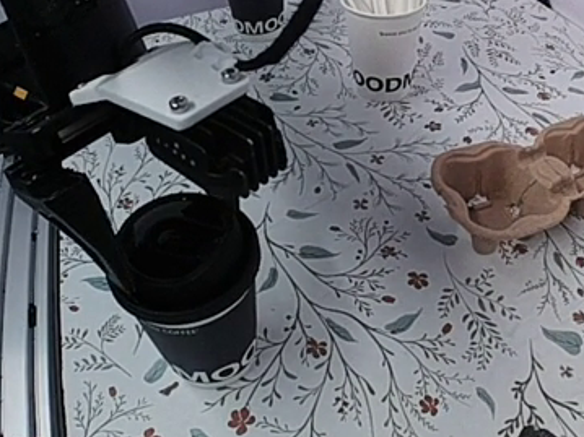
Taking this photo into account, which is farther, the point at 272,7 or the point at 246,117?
the point at 272,7

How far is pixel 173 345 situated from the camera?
310mm

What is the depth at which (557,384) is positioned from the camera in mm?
341

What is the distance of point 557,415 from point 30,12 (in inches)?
15.01

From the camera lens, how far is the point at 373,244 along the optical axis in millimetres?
444

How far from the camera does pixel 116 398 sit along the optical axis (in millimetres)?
361

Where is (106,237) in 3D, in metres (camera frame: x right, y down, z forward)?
(-0.086, 0.010, 0.249)

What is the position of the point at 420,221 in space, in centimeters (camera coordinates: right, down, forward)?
(10.7, 0.3, 45.6)

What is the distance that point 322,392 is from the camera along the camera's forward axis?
357 millimetres

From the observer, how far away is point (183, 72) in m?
0.21

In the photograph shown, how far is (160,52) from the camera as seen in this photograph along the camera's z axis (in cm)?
23.1

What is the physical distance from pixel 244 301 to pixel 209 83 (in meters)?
0.14

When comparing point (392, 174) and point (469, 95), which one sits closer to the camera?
point (392, 174)

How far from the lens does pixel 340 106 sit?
22.91 inches

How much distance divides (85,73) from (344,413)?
0.842 ft

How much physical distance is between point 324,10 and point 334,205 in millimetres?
399

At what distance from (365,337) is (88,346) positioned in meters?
0.20

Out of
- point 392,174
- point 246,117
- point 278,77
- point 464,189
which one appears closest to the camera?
point 246,117

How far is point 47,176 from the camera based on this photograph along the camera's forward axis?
234 millimetres

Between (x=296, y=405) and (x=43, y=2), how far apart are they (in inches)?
11.05

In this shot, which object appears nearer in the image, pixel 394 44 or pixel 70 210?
pixel 70 210

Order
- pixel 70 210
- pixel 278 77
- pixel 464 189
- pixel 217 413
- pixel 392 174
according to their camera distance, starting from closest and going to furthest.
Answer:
pixel 70 210 → pixel 217 413 → pixel 464 189 → pixel 392 174 → pixel 278 77

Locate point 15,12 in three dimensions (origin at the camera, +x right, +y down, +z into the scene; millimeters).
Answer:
(-122, -90, 211)
